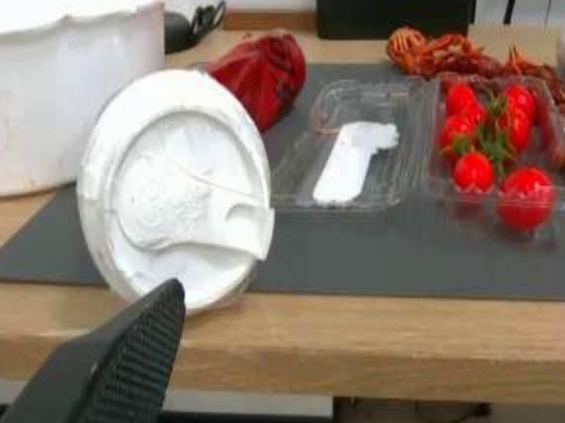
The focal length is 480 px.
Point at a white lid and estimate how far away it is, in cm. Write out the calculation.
Position in the image: (173, 185)
Edge pixels: (79, 200), (270, 182)
Apparent span = sqrt((270 - 79)^2 + (200 - 182)^2) = 192 px
Real span ≈ 8.3 cm
Depth = focal length * real span / apparent span = 480 * 8.3 / 192 = 20.8 cm
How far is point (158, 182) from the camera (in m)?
0.21
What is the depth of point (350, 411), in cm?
124.0
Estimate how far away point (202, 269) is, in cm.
22.6
